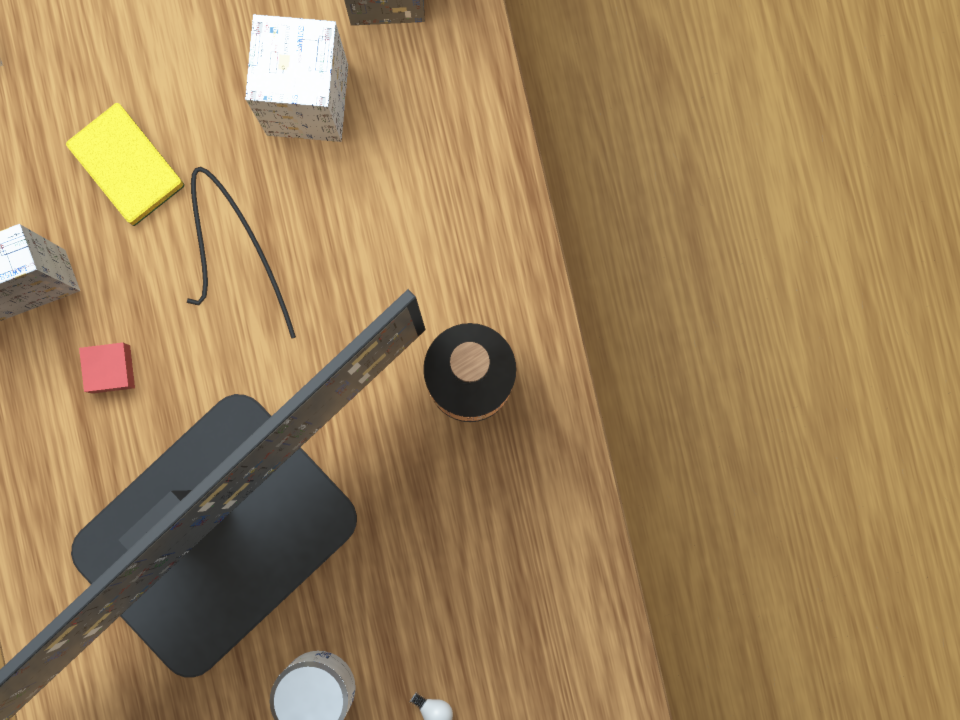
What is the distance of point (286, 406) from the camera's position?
1.463 metres

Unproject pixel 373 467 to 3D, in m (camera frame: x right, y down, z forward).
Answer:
(-0.096, 0.097, 1.922)

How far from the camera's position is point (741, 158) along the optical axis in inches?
101.71

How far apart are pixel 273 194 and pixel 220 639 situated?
0.403m

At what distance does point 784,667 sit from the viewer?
254.9 cm

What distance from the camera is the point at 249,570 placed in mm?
1906

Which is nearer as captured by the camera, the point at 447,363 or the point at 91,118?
the point at 447,363

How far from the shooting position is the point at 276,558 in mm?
1907

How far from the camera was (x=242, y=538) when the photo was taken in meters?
1.908

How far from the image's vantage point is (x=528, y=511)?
6.300 ft

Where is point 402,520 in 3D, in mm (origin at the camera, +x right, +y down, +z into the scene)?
(-70, 144, 1919)

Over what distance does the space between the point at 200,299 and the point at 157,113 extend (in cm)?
17.5

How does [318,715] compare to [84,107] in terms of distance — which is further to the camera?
[84,107]

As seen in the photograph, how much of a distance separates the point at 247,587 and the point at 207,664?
3.03 inches

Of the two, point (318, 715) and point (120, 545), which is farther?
point (120, 545)

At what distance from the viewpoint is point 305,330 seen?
6.328 feet

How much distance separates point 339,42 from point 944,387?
41.61 inches
